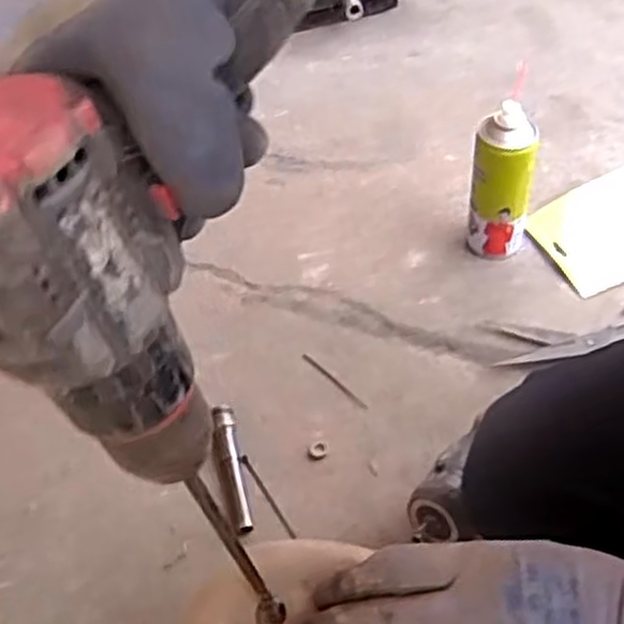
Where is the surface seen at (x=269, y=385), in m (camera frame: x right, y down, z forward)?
(-0.040, 0.073, 0.819)

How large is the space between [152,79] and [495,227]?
692mm

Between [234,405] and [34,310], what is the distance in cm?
58.1

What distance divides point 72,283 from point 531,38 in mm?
1116

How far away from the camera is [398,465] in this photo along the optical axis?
0.746m

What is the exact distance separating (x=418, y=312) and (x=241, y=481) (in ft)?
0.863

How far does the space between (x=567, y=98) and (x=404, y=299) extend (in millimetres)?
423

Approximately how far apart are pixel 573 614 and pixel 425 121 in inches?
32.23

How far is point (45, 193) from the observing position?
8.40 inches

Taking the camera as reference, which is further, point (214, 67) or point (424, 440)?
point (424, 440)

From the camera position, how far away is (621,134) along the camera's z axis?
40.34 inches

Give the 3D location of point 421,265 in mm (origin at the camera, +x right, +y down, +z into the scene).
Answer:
(125, -52, 916)

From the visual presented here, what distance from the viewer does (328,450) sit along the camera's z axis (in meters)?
0.764

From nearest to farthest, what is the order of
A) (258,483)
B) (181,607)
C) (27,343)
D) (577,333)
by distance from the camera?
(27,343), (181,607), (258,483), (577,333)

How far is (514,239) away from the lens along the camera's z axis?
911 millimetres

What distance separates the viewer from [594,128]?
1.037 metres

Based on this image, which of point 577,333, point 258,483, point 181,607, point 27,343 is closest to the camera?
point 27,343

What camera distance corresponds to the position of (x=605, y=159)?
3.262 ft

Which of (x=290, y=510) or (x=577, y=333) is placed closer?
(x=290, y=510)

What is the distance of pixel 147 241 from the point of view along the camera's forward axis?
0.822 feet

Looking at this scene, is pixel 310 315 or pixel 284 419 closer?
pixel 284 419

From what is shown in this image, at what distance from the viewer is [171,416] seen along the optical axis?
0.929 ft

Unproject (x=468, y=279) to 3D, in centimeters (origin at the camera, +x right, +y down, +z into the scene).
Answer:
(17.3, -3.6, 88.7)
